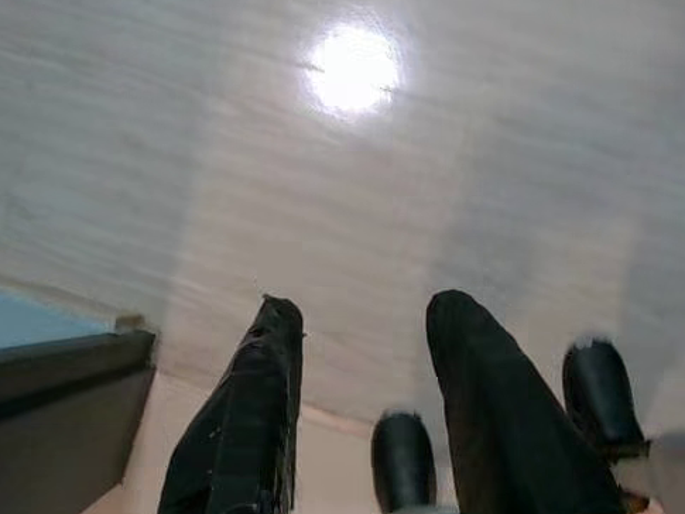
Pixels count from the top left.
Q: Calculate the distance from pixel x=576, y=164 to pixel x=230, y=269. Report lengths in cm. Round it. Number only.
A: 40
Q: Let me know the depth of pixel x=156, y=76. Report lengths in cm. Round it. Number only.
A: 65
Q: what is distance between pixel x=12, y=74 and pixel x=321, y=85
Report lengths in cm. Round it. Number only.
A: 37
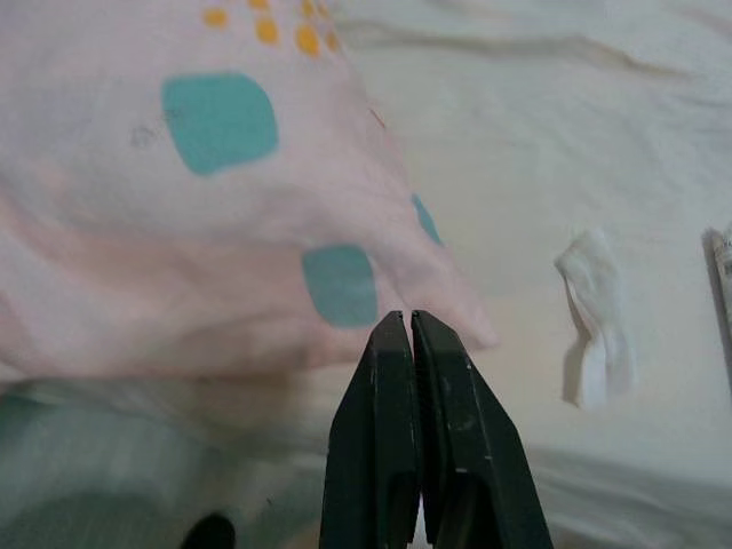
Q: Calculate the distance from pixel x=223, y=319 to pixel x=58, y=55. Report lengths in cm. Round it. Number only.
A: 13
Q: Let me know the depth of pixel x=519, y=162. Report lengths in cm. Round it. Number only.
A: 35
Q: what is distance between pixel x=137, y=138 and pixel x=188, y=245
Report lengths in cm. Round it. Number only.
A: 5
